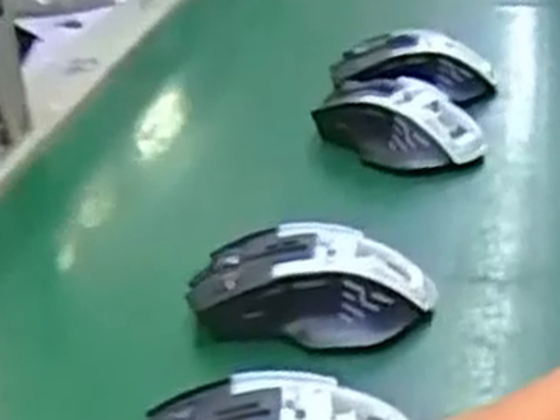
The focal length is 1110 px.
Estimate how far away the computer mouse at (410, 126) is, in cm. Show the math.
Edges: (316, 128), (481, 128)
Real size ≈ 10.6 cm
Apparent size = 481 - 316 = 165 px
Distance = focal length * real size / apparent size = 1110 * 10.6 / 165 = 71.3 cm
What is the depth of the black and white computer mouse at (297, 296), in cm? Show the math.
Edges: (187, 290), (437, 290)
Real size ≈ 12.2 cm
Apparent size = 437 - 187 = 250 px
Distance = focal length * real size / apparent size = 1110 * 12.2 / 250 = 54.2 cm
